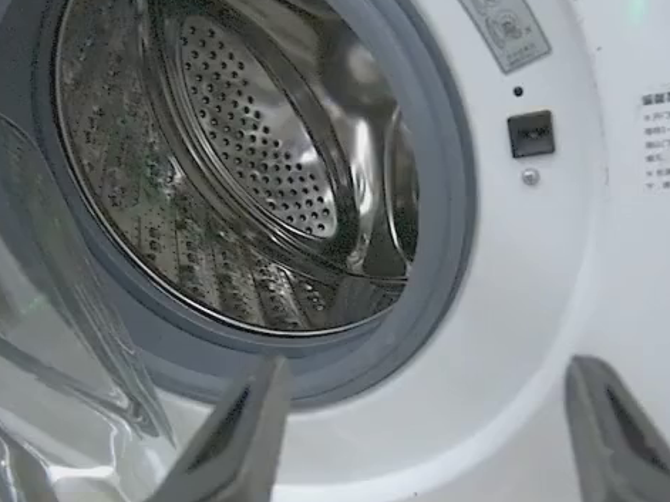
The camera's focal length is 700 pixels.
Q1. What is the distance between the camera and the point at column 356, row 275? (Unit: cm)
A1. About 86.2 centimeters

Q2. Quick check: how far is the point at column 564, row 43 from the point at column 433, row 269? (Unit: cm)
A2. About 13.9 centimeters

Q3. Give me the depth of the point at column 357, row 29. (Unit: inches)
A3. About 14.2 inches

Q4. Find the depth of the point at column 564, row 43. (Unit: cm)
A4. About 32.9 centimeters

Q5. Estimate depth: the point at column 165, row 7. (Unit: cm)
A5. About 78.7 centimeters

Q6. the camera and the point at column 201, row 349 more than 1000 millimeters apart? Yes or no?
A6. No

